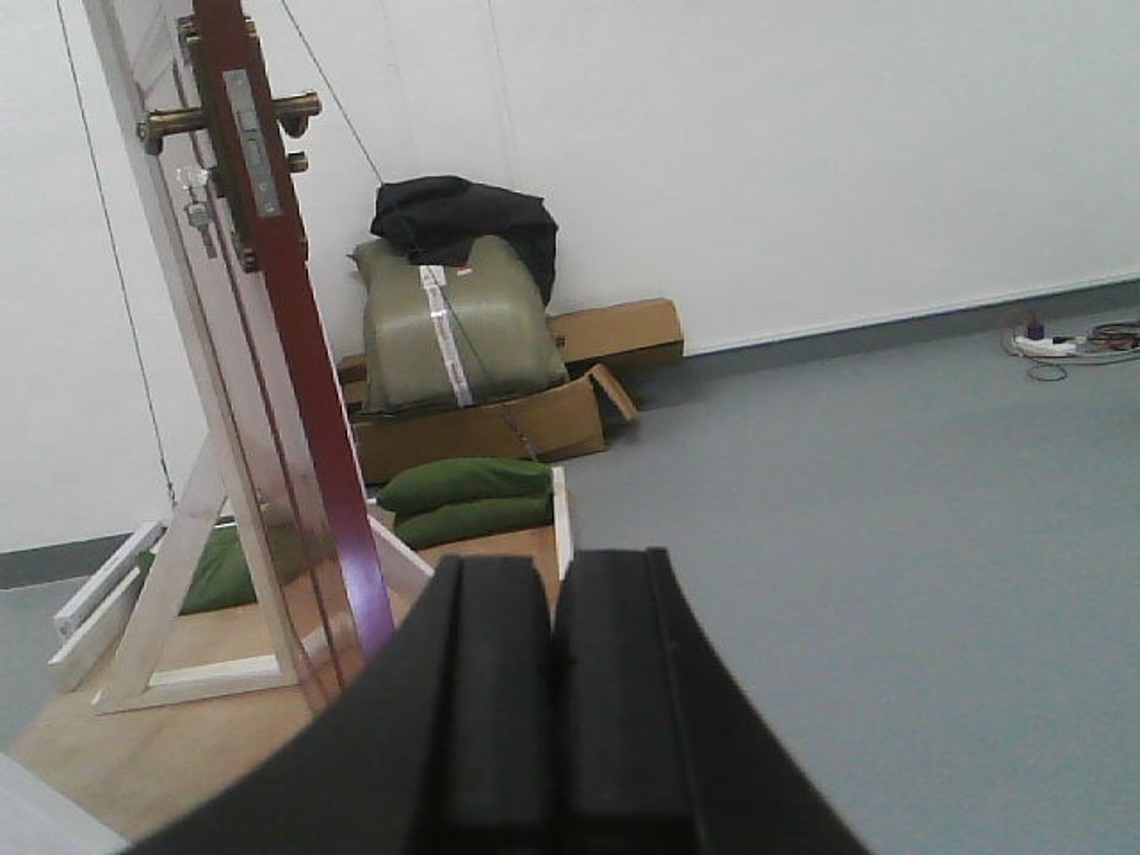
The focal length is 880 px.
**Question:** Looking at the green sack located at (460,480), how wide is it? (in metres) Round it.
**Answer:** 0.1m.

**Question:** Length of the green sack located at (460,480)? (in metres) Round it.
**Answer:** 0.4m.

